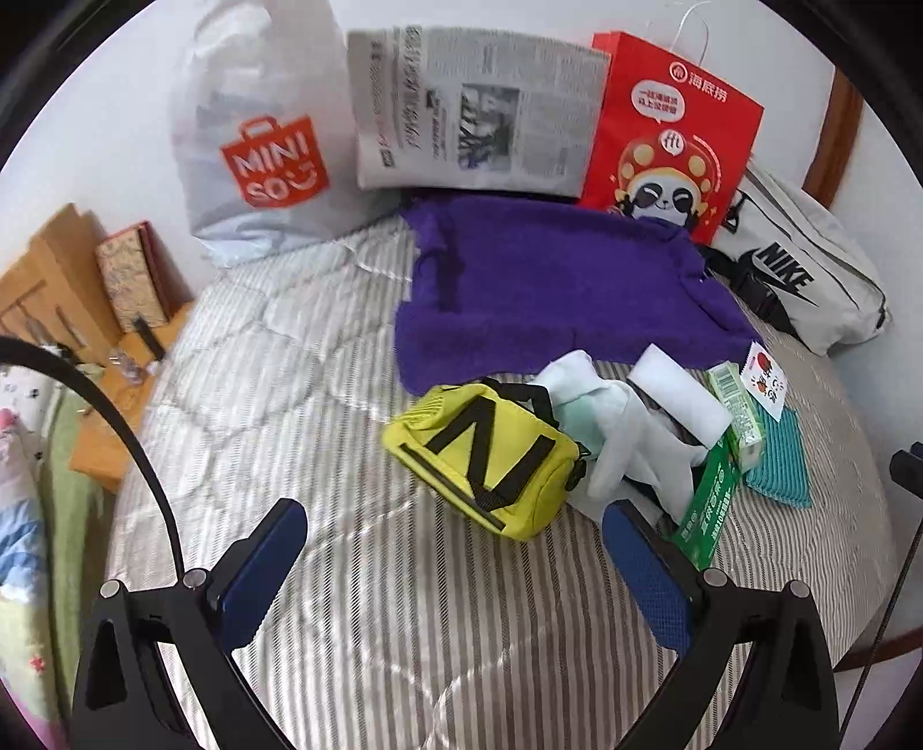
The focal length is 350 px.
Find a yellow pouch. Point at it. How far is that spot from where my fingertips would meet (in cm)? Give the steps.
Where the fingertips would meet: pixel (455, 492), depth ~ 13.1 cm
Yellow pouch: pixel (491, 456), depth ~ 20.0 cm
Forward = object depth - fingertip depth = 20.0 - 13.1 = 6.9 cm
Right of the fingertips ~ 2.0 cm
Down from the fingertips ~ -0.3 cm
Total distance = sqrt(forward**2 + right**2 + down**2) = sqrt(6.9**2 + 2.0**2 + (-0.3)**2) = 7.2 cm
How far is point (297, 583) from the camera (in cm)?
16.8
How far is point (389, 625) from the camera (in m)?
0.16
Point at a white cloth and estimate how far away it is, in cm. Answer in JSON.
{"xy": [629, 439], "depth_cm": 18.7}
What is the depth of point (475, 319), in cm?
23.3
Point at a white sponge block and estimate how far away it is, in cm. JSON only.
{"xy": [681, 387], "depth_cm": 20.2}
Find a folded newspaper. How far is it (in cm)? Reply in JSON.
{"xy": [473, 110], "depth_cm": 27.6}
